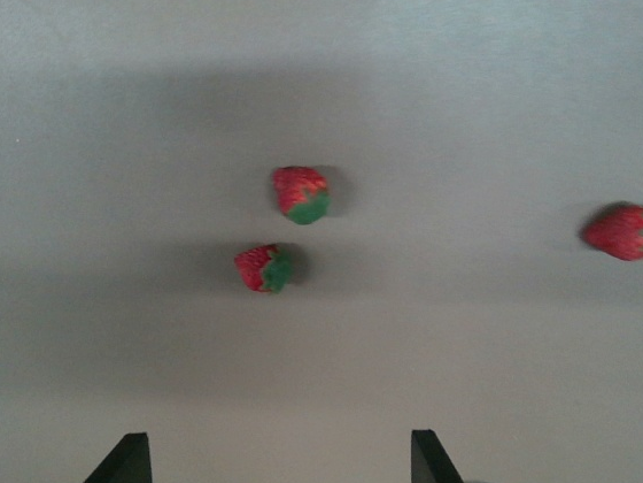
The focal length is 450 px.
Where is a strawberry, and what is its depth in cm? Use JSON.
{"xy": [625, 231], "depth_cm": 24.2}
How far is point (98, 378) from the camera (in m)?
0.364
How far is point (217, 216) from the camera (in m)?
0.289
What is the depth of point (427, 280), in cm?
29.2
